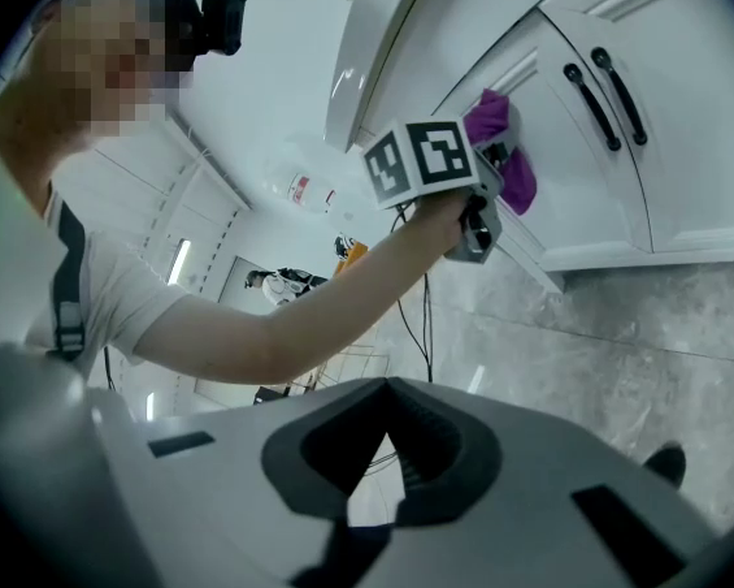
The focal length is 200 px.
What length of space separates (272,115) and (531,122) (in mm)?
1411

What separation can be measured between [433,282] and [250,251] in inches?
148.91

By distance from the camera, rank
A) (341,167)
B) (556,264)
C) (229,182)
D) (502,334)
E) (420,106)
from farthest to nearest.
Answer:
(229,182), (341,167), (502,334), (556,264), (420,106)

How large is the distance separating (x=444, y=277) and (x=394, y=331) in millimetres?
603

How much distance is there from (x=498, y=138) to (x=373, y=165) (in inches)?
6.14

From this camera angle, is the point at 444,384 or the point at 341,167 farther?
the point at 341,167

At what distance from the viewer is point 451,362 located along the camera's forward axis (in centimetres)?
85.3

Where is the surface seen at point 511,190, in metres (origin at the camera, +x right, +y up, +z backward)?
(0.198, 0.142, -0.209)

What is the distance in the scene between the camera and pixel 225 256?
3.67 meters

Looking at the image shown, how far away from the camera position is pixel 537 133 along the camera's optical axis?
150 millimetres

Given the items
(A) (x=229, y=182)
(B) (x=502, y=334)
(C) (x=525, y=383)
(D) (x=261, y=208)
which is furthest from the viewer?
(D) (x=261, y=208)

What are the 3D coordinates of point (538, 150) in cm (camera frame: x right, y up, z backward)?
(23.2, 19.6, -17.1)

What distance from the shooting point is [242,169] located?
6.170 feet

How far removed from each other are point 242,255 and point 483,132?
447.8 centimetres

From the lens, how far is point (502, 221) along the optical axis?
35.1cm

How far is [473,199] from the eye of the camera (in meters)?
0.17

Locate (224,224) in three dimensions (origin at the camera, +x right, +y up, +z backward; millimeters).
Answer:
(-2907, 1352, -3394)

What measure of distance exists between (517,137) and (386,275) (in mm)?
263

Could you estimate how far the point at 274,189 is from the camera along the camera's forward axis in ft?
4.09

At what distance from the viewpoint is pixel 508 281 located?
71.5 cm

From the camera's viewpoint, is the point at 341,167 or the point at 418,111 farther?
the point at 341,167

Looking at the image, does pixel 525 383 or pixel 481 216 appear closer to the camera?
pixel 481 216

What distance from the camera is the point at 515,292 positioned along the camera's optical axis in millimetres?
666
